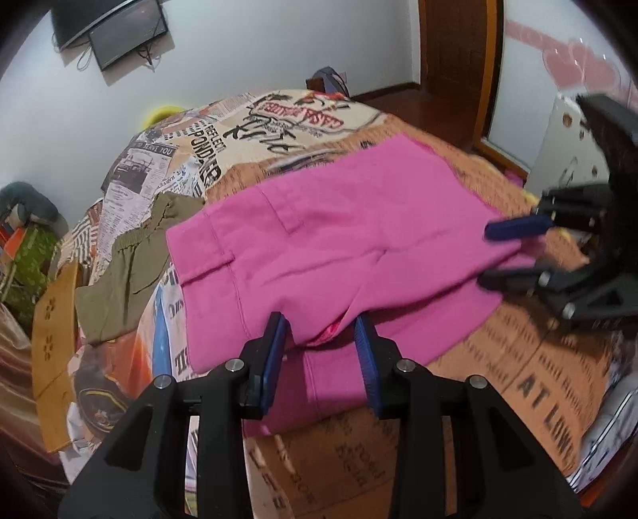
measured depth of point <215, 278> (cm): 16.8
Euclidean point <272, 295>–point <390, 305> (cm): 6.8
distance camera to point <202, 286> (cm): 16.6
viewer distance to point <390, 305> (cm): 13.4
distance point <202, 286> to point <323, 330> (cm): 9.9
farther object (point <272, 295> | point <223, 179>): point <223, 179>
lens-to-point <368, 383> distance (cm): 7.9
